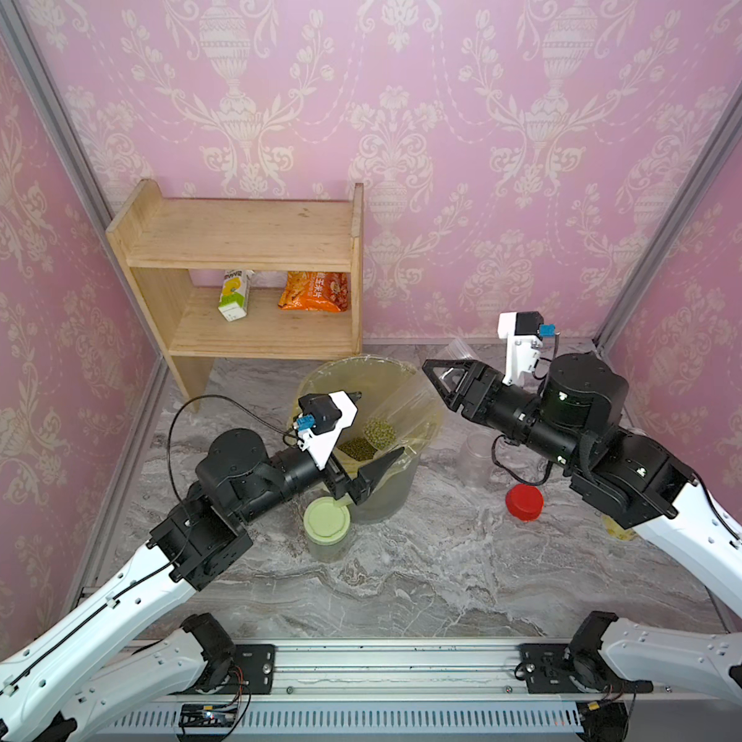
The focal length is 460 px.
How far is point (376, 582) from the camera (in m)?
0.844
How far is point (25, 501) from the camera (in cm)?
76.5
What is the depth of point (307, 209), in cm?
85.6
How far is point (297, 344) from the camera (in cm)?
93.9
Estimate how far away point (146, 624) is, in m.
0.463
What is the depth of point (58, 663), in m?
0.412
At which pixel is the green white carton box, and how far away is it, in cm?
(233, 298), 95.0 cm
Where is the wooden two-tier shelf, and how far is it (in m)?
(217, 279), 0.990 m
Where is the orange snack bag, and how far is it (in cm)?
(307, 290), 96.7 cm
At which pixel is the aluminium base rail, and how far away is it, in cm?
(234, 689), 73.3 cm
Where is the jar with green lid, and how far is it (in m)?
(326, 529), 0.776 m
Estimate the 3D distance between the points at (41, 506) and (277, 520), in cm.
41.7
